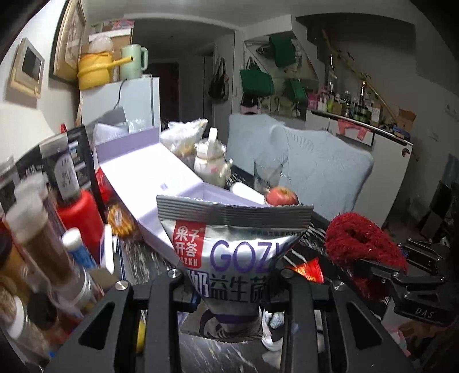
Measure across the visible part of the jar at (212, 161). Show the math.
True size ~ 12.5 cm
Edge pixels: (209, 183), (215, 141)
Apparent size = sqrt((215 - 209)**2 + (183 - 141)**2) = 42 px
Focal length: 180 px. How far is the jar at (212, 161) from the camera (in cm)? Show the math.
Distance from the camera = focal length * true size / apparent size = 180 * 12.5 / 42 = 53.6 cm
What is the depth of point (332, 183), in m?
0.566
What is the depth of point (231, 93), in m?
1.925
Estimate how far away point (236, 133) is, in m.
1.088
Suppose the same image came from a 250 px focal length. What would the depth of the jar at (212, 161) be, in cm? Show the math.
Distance from the camera = focal length * true size / apparent size = 250 * 12.5 / 42 = 74.4 cm
